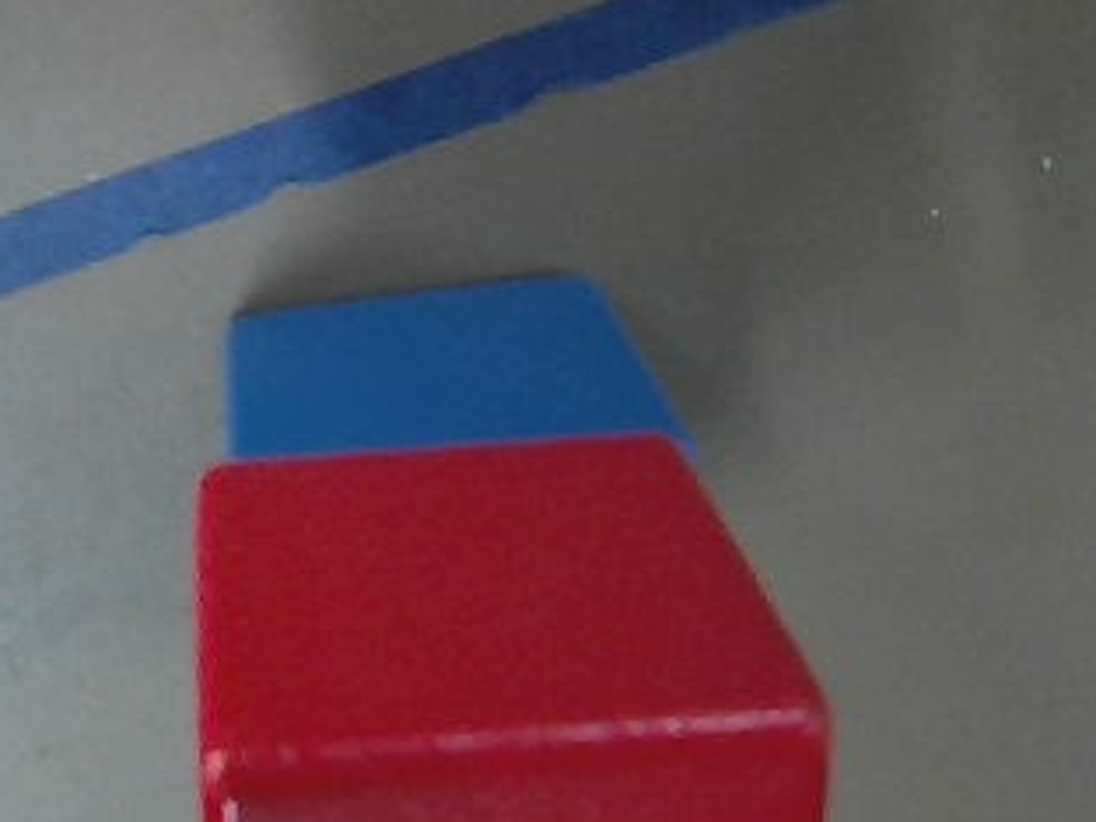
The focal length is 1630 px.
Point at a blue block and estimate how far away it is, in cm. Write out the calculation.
Position in the image: (512, 358)
Edge pixels: (229, 373), (638, 359)
Span in pixels = √((638 − 229)² + (373 − 359)²) = 409 px
Physical span ≈ 4.8 cm
Distance from the camera = focal length × physical span ÷ span in pixels = 1630 × 4.8 ÷ 409 = 19.1 cm
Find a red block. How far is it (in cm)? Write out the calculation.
Position in the image: (512, 722)
Edge pixels: (204, 799), (821, 799)
Span in pixels = 821 − 204 = 617 px
Physical span ≈ 4.7 cm
Distance from the camera = focal length × physical span ÷ span in pixels = 1630 × 4.7 ÷ 617 = 12.4 cm
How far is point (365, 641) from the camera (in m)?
0.134
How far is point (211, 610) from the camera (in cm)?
14.0
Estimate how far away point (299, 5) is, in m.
0.196
